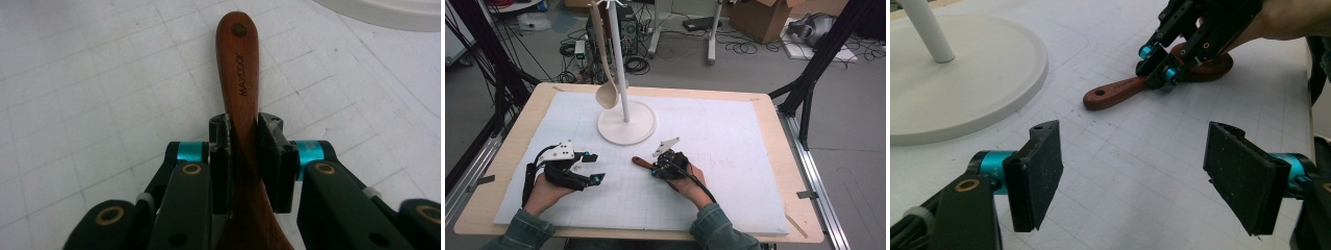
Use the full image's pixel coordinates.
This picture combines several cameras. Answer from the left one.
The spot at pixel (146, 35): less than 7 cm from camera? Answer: no
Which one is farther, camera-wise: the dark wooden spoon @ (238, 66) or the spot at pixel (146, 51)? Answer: the spot at pixel (146, 51)
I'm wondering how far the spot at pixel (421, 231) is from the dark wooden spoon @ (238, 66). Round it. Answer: approx. 8 cm
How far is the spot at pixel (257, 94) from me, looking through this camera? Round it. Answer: approx. 10 cm
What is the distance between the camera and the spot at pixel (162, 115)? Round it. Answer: approx. 12 cm
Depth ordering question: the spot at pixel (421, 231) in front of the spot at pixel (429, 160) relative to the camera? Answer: yes
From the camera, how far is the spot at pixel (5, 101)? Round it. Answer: approx. 12 cm
